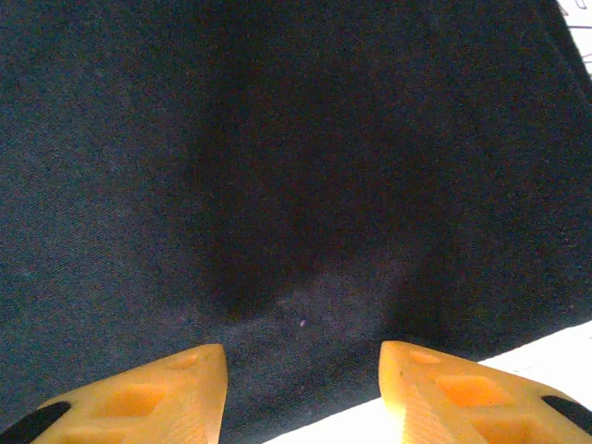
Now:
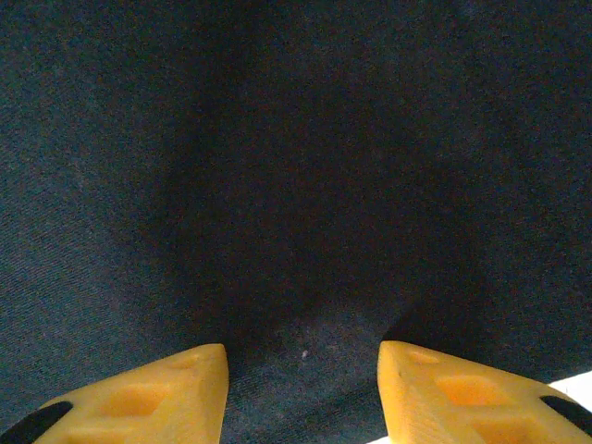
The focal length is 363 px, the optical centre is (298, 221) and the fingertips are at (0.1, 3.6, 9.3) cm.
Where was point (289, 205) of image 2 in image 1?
[290, 189]
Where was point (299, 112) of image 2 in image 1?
[296, 104]
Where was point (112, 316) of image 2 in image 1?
[134, 288]
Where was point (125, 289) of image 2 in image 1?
[147, 261]
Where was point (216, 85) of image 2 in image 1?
[228, 81]
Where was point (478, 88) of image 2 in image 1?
[447, 88]
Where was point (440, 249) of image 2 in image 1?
[421, 228]
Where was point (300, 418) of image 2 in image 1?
[298, 383]
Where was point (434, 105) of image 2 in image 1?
[413, 102]
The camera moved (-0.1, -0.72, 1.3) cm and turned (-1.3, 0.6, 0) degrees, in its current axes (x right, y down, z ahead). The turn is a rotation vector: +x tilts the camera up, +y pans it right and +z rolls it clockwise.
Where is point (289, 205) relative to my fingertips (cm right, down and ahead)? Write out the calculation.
In image 1: (290, 189)
Lens distortion: small
Corrected for the turn = (290, 189) rotated by (1.3, -0.6, 0) degrees = (286, 181)
Parallax in y = 181 − 205 = -24 px
Pixels from centre = 181 − 221 = -40 px
Depth = (focal length × move down − pixels from centre × move ahead) / parallax = (363 × (-0.72) − (-40) × 1.3) / (-24) = (-261.36 − (-52)) / (-24) = -209.36 / (-24) = 8.7 cm
Right of the camera = (x − centre x) × depth / focal length = (289 − 298) × 8.7 / 363 = -0.2 cm
Down from the camera = (y − centre y) × depth / focal length = (205 − 221) × 8.7 / 363 = -0.4 cm
From the fingertips = (right, down, depth) − fingertips = (-0.2, -0.4, 8.7) − (0.1, 3.6, 9.3) = (-0.3, -4.0, -0.6) cm
Between the fingers? no
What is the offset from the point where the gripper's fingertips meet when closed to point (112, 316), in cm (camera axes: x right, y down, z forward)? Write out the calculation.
In image 1: (134, 288)
Lens distortion: small
Corrected for the turn = (134, 288) rotated by (1.3, -0.6, 0) degrees = (130, 280)
Parallax in y = 280 − 316 = -36 px
Pixels from centre = 280 − 221 = 59 px
Depth = (focal length × move down − pixels from centre × move ahead) / parallax = (363 × (-0.72) − 59 × 1.3) / (-36) = (-261.36 − 76.7) / (-36) = -338.06 / (-36) = 9.4 cm
Right of the camera = (x − centre x) × depth / focal length = (112 − 298) × 9.4 / 363 = -4.8 cm
Down from the camera = (y − centre y) × depth / focal length = (316 − 221) × 9.4 / 363 = 2.5 cm
From the fingertips = (right, down, depth) − fingertips = (-4.8, 2.5, 9.4) − (0.1, 3.6, 9.3) = (-4.9, -1.1, 0.1) cm
Between the fingers? maybe
